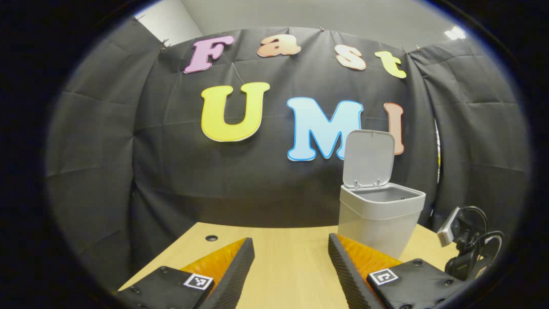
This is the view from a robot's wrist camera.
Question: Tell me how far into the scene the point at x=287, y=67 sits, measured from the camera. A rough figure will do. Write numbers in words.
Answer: Seventy-eight centimetres.

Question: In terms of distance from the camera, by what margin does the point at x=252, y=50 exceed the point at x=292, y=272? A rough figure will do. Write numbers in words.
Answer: Forty centimetres.

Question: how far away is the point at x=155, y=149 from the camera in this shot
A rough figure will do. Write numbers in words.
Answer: Seventy-nine centimetres.

